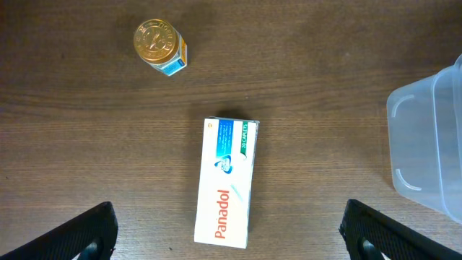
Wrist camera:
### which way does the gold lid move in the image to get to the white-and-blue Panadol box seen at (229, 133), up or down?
down

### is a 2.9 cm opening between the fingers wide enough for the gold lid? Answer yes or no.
no

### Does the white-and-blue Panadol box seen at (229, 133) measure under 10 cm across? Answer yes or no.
yes

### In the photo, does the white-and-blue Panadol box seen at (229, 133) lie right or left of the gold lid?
right

